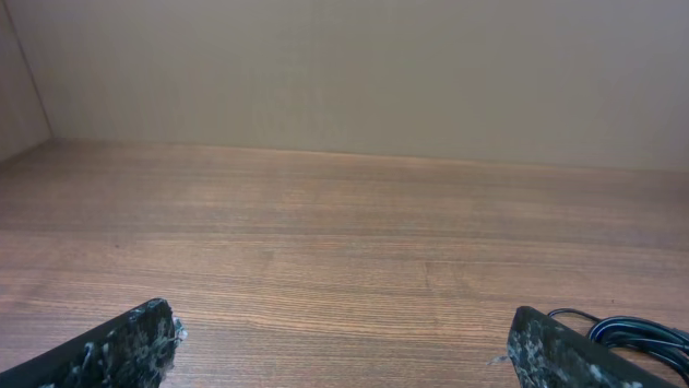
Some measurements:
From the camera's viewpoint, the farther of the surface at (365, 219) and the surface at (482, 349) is the surface at (365, 219).
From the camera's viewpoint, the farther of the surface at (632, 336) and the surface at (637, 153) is the surface at (637, 153).
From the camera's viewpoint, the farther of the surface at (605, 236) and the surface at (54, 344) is the surface at (605, 236).
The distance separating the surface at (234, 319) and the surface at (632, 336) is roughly 33.3 cm.
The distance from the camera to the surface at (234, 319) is 30.2 cm.
